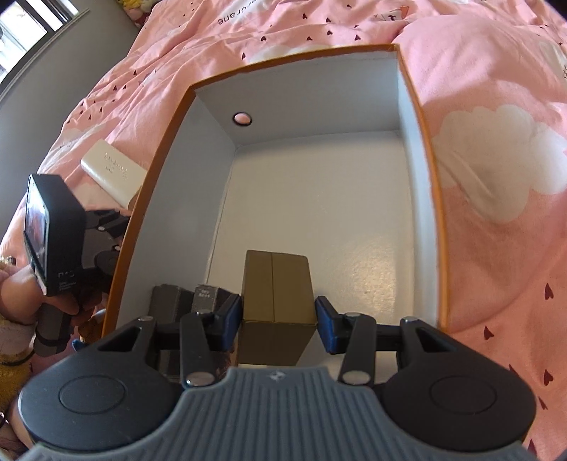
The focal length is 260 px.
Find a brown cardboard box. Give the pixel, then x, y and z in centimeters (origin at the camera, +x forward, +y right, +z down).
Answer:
(276, 287), at (14.2, -0.2, 2.6)

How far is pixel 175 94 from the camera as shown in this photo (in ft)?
1.18

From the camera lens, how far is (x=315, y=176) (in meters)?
0.28

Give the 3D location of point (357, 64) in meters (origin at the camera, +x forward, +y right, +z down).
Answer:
(0.198, 0.071, -0.160)

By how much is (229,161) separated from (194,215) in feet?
0.33

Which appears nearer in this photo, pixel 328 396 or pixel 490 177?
pixel 328 396

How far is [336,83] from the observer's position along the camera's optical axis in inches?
8.87

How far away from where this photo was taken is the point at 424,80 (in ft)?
0.73

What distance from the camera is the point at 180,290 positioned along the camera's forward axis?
8.11 inches

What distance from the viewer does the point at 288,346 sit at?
139 millimetres

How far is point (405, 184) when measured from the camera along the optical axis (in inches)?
9.60

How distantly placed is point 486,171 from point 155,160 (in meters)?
0.29

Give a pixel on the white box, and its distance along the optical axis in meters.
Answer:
(113, 170), 0.328 meters

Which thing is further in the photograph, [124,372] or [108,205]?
[108,205]

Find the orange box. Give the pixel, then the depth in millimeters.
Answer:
(170, 142), 228 millimeters

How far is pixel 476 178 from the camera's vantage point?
0.18m

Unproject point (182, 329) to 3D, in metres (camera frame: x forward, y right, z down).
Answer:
(0.083, -0.033, 0.031)

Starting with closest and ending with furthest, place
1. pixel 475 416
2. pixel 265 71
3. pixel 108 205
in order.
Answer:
pixel 475 416
pixel 265 71
pixel 108 205

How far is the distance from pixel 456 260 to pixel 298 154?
0.21 m

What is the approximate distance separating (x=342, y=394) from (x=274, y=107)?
0.935 feet
